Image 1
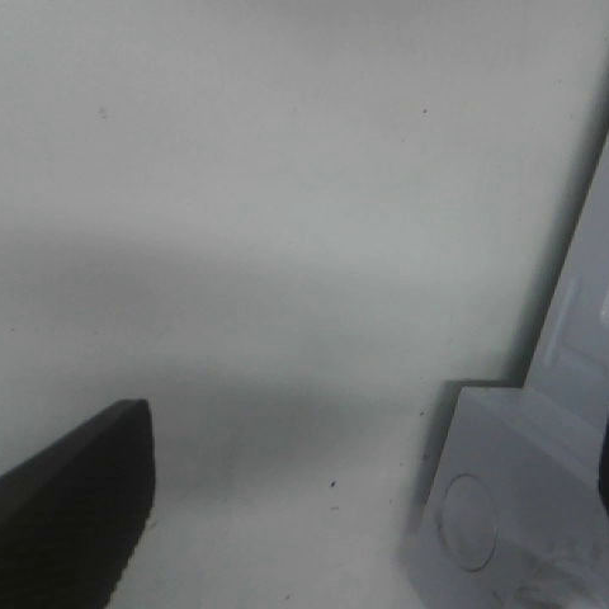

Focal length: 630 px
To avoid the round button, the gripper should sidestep left.
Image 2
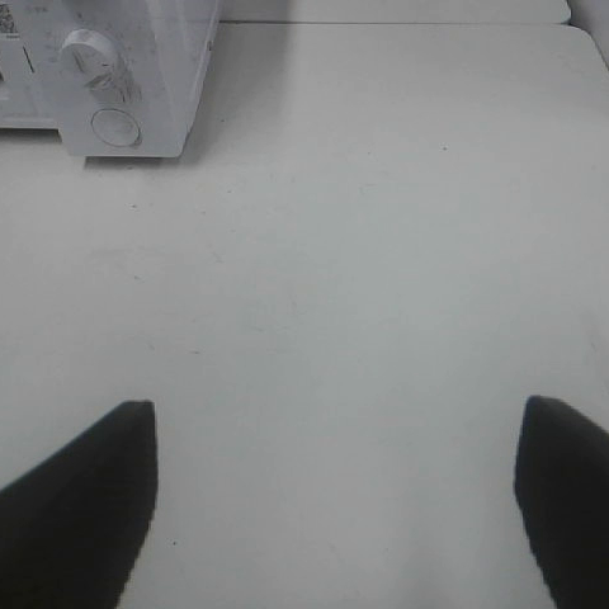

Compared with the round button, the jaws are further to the right in the image.
